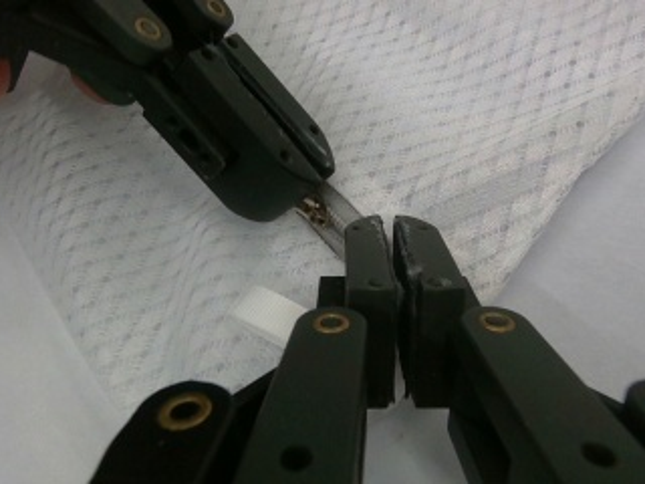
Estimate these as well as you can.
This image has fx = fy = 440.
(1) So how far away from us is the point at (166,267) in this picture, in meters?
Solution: Seen from the camera, the point at (166,267) lies at a depth of 0.136 meters.
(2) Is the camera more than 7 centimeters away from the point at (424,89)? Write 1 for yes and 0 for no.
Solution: 1
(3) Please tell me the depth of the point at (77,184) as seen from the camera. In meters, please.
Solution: The point at (77,184) has a depth from the camera of 0.151 meters.
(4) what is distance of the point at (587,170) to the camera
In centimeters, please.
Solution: From the lens, the point at (587,170) is about 11.6 centimeters away.
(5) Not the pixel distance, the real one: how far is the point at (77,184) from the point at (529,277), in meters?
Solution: Between the point at (77,184) and the point at (529,277), the distance is 0.142 meters.
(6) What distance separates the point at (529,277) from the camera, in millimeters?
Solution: The camera is separated from the point at (529,277) by 107 millimeters.
